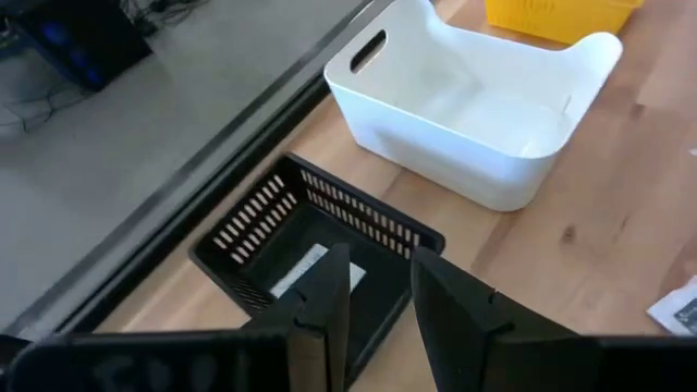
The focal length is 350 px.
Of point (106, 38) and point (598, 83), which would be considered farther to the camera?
point (106, 38)

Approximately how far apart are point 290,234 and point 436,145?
5.66 inches

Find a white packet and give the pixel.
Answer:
[304,264]

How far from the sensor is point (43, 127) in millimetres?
2107

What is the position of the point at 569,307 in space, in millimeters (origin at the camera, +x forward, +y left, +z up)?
(237, -147, -74)

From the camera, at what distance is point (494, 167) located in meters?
0.23

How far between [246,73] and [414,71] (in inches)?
72.16

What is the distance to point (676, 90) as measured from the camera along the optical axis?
1.020ft

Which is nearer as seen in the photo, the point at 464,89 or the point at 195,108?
the point at 464,89

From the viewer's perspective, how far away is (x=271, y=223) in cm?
30.6

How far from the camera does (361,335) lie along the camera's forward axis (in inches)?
9.88

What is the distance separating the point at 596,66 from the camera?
25.9 cm

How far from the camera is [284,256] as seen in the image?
298mm

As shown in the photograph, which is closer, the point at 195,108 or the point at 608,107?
the point at 608,107

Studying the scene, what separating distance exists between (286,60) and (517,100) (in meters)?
1.85

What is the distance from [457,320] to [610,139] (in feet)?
1.02

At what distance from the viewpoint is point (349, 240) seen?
0.964ft

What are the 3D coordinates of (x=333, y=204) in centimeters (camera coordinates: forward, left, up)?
(29.2, 1.5, -0.4)
